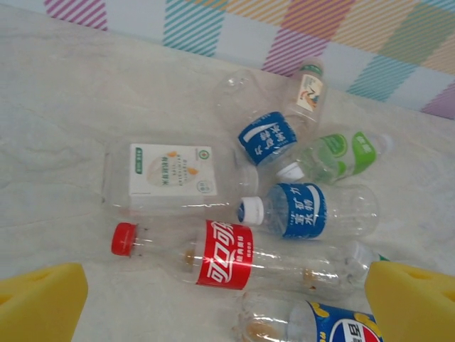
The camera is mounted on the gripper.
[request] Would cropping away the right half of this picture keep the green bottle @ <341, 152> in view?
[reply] no
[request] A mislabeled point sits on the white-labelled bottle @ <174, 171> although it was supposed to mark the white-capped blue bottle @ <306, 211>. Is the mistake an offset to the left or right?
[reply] left
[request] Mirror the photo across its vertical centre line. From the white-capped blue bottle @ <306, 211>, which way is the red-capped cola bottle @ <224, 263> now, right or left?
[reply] right
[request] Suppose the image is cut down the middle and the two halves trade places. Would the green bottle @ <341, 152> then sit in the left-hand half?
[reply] yes
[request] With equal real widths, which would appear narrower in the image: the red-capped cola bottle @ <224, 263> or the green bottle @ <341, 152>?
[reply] the green bottle
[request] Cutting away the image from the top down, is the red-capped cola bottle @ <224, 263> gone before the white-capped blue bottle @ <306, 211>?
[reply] no
